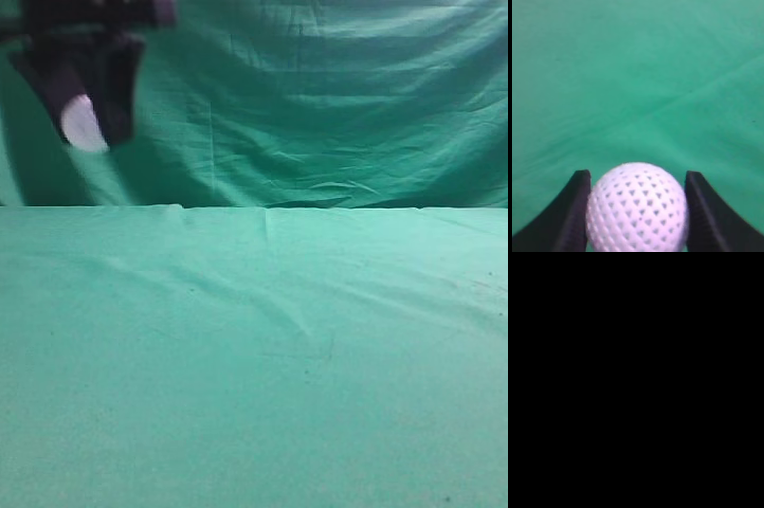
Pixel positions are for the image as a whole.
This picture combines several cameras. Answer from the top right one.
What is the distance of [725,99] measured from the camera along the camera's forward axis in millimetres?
209

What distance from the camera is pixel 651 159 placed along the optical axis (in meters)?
0.215

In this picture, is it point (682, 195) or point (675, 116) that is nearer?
point (682, 195)

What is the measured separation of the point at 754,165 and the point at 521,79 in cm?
17.9

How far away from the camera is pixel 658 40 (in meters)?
0.206

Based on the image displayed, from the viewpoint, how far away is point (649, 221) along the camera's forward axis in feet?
0.307

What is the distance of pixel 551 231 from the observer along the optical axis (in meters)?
0.075

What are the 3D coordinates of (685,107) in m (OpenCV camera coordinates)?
(0.034, -0.014, 0.210)

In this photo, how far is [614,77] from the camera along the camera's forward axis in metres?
0.209

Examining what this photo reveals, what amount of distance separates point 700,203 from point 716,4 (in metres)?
0.157

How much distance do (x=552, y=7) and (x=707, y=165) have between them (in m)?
0.157

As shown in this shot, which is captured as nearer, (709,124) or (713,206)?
(713,206)

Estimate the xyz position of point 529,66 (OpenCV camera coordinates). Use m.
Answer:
(-0.078, -0.043, 0.210)

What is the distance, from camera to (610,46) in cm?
20.7

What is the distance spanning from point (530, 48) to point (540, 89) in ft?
0.098

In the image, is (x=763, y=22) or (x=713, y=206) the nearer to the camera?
(x=713, y=206)

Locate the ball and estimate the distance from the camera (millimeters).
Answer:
(635, 216), 93 millimeters

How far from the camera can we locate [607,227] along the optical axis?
0.094 meters
